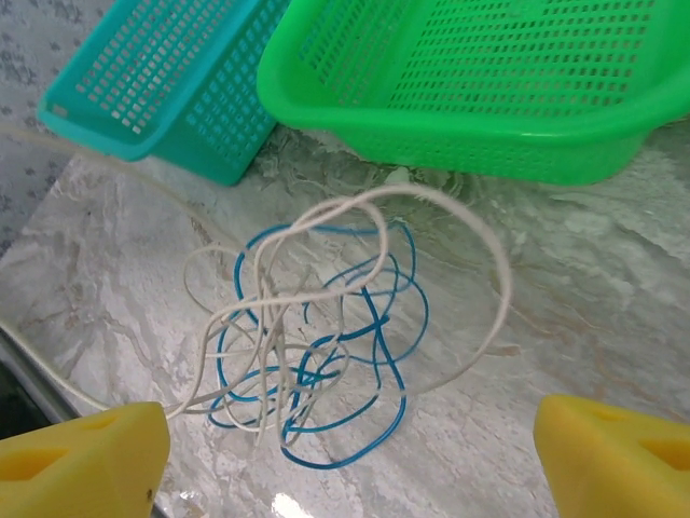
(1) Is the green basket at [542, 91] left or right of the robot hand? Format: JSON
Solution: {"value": "right"}
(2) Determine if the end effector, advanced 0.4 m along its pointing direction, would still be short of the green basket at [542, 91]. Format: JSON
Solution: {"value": false}
